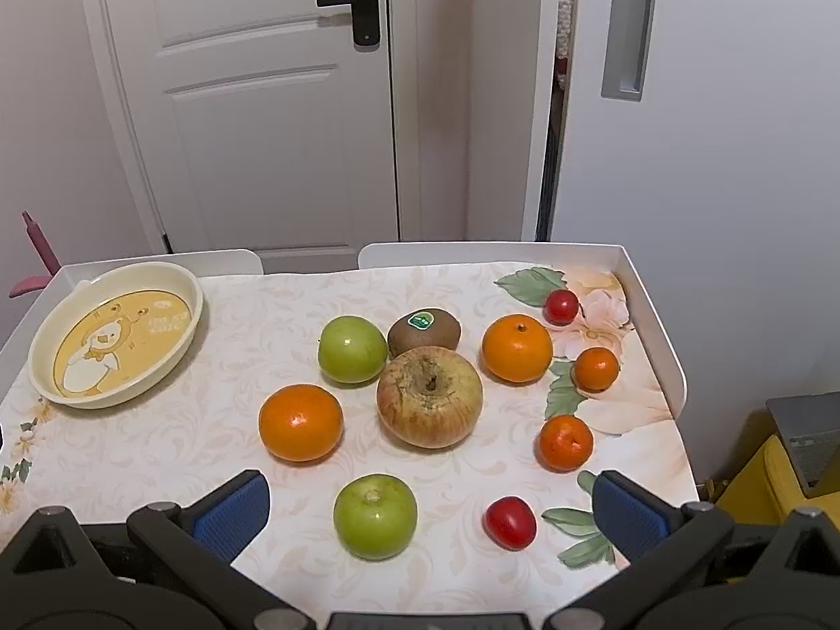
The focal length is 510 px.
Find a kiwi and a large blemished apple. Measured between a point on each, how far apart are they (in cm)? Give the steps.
Kiwi: pixel (429, 326), depth ~ 41.2 cm
Large blemished apple: pixel (429, 396), depth ~ 33.6 cm
Offset in the image plane ~ 5.1 cm
Depth offset = 41.2 - 33.6 = 7.6 cm
Straight-line distance = sqrt(offset in the image plane**2 + depth offset**2) = sqrt(5.1**2 + 7.6**2) = 9.2 cm
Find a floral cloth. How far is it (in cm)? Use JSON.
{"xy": [181, 439], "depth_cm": 37.4}
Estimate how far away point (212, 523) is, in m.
0.10
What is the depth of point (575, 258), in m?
0.50
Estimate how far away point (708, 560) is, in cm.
7.1
